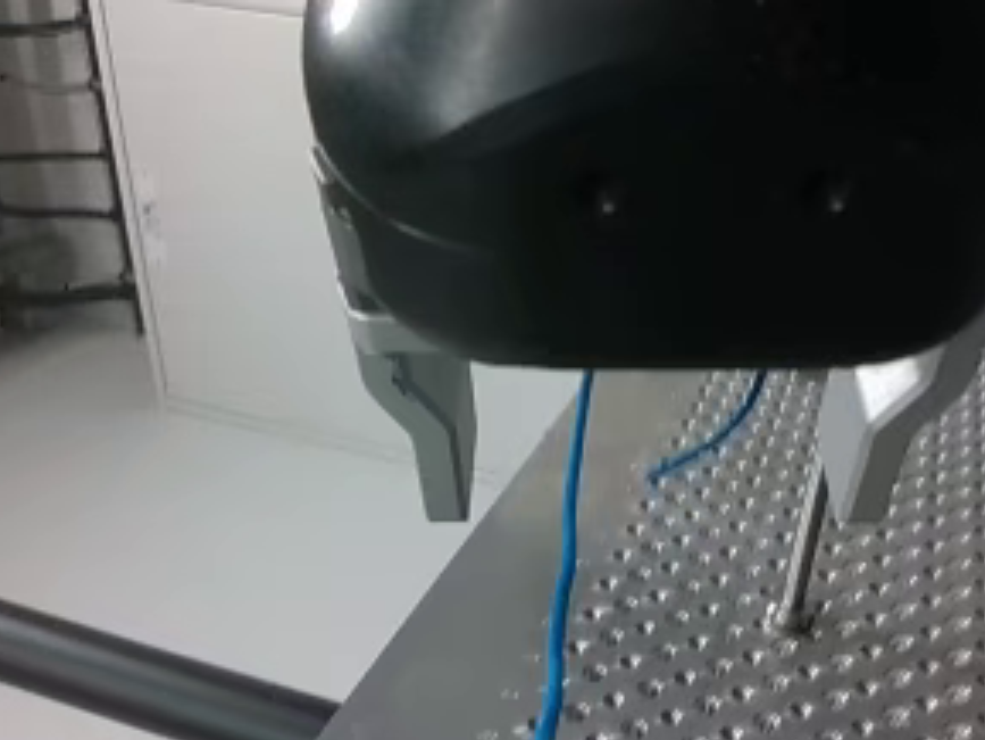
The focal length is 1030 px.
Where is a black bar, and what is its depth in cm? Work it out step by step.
Location: (59, 659)
Edges: (65, 704), (88, 629)
Apparent size = sqrt((88 - 65)**2 + (704 - 629)**2) = 78 px
True size ~ 2.8 cm
Depth = focal length * true size / apparent size = 1030 * 2.8 / 78 = 37.0 cm
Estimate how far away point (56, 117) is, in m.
1.84
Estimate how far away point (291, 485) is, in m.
1.65
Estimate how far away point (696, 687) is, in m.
0.36
